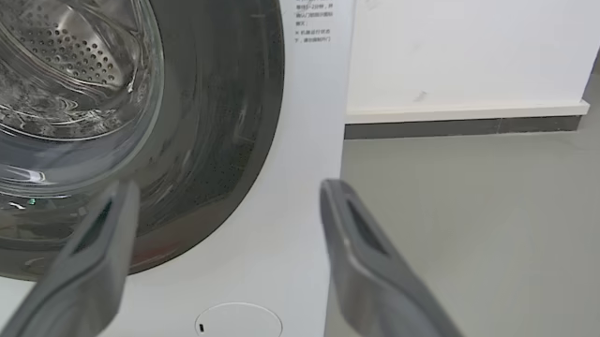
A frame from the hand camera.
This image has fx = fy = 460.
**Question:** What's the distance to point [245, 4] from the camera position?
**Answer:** 32.3 cm

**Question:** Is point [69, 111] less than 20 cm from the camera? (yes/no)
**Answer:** No

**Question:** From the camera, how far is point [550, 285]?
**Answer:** 80.9 cm

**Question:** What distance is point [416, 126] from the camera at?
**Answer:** 115.9 cm

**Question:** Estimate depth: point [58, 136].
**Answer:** 47.1 cm

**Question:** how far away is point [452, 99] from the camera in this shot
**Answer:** 112.1 cm

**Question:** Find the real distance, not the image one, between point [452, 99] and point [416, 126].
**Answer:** 9.8 cm

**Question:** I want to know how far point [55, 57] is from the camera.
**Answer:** 43.3 cm

